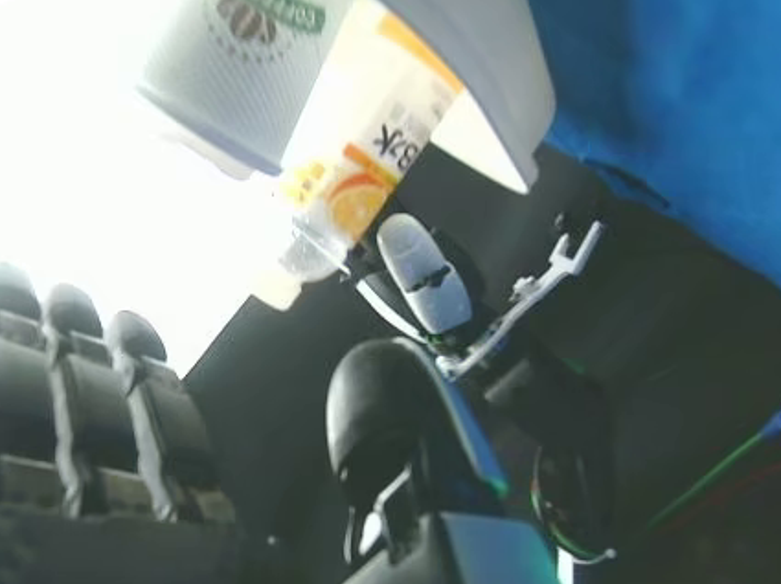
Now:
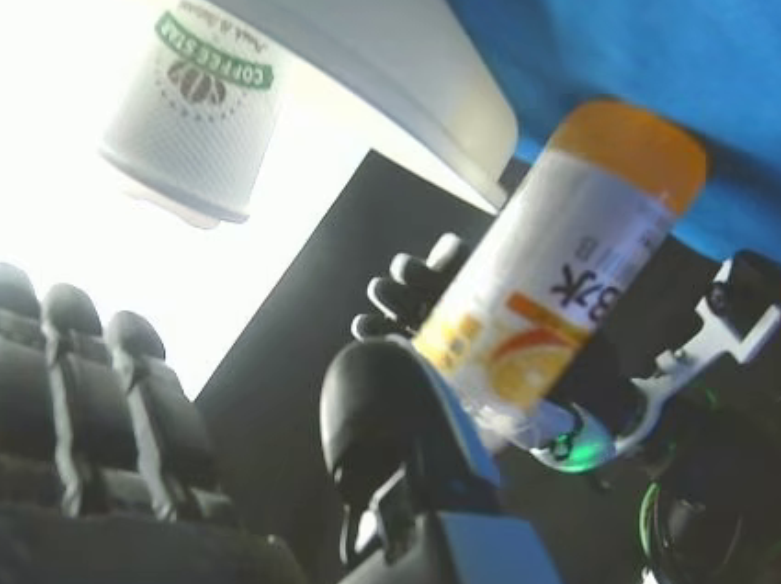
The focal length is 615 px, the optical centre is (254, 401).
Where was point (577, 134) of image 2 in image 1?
moved
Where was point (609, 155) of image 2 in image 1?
moved
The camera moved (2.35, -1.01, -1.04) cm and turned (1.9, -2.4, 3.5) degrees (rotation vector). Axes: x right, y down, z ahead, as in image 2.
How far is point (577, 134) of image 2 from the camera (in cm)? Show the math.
Same point in image 1: it moved, so can't triangulate
Depth ≈ 26.8 cm
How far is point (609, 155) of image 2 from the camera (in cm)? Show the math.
Same point in image 1: it moved, so can't triangulate
Depth ≈ 25.8 cm
